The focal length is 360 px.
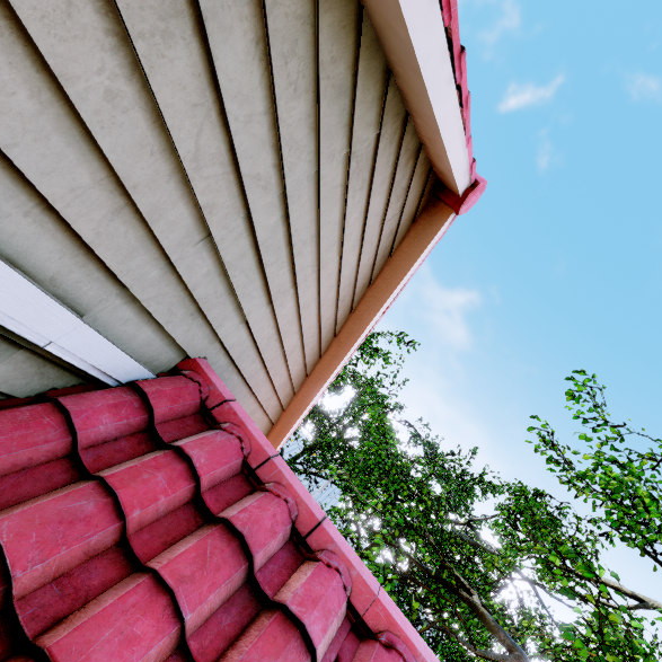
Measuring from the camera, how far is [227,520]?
1.89 m

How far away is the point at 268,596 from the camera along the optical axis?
1.78m

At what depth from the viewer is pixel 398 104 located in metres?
2.24

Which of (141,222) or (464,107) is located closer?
(141,222)

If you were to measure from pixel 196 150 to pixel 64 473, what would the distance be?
1609 millimetres

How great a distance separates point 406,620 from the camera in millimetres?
2095

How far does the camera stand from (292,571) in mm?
1977

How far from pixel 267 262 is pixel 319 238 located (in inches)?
18.9

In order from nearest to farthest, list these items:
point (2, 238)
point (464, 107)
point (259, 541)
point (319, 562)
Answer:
point (2, 238)
point (259, 541)
point (319, 562)
point (464, 107)

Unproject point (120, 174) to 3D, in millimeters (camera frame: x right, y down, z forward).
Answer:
(-802, -592, 1374)

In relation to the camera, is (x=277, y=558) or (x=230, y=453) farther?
(x=230, y=453)

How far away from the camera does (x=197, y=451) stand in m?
2.07

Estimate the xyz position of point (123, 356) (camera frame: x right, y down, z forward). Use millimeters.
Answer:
(-1191, 151, 2040)

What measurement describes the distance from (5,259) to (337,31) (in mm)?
1621

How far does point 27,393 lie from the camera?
1.82m

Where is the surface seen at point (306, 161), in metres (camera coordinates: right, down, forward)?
(-0.14, -0.94, 2.04)

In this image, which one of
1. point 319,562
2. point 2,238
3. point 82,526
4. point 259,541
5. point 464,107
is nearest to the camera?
point 2,238

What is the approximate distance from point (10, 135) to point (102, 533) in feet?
5.03

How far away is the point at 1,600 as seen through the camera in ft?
4.04

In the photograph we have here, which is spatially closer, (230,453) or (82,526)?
(82,526)

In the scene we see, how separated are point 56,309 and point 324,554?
1909 millimetres

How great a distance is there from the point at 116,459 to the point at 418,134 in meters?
2.83

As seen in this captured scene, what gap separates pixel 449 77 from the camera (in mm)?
1926
